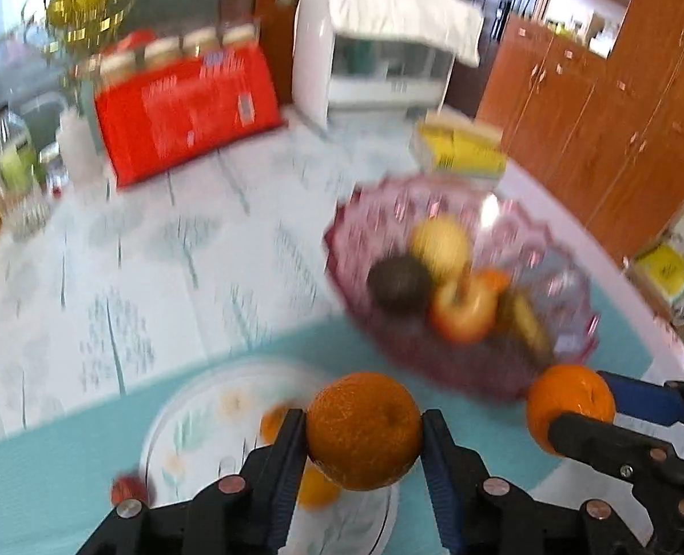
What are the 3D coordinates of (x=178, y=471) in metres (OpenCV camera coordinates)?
(-0.129, 0.143, 0.219)

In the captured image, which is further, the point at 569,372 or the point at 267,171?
the point at 267,171

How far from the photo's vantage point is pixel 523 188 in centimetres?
55.3

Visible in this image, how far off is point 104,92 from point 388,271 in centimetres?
44.6

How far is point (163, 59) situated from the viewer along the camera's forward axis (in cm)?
39.0

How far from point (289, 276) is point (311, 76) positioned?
1.180 ft

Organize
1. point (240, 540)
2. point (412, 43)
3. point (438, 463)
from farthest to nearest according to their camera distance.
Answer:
point (412, 43), point (438, 463), point (240, 540)

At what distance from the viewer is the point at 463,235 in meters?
0.33

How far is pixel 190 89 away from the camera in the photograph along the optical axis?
42.5 cm

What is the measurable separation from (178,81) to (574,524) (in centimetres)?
57.2

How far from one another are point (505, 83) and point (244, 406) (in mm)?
2279

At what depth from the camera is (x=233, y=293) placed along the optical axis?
0.34 metres

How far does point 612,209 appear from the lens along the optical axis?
1406 millimetres

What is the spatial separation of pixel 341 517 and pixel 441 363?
143mm

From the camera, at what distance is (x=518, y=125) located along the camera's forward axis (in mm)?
1814

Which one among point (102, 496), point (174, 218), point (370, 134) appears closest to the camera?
point (102, 496)

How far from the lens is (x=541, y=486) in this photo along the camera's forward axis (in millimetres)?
231

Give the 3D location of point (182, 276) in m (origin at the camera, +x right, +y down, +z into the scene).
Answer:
(-0.168, -0.006, 0.346)

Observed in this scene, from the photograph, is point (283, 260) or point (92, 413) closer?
point (92, 413)

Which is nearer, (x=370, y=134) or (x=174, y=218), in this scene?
(x=174, y=218)

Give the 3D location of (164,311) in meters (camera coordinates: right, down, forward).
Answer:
(-0.175, 0.028, 0.315)

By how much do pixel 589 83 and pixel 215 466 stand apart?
81.65 inches

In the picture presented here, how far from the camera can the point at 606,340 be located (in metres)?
0.35
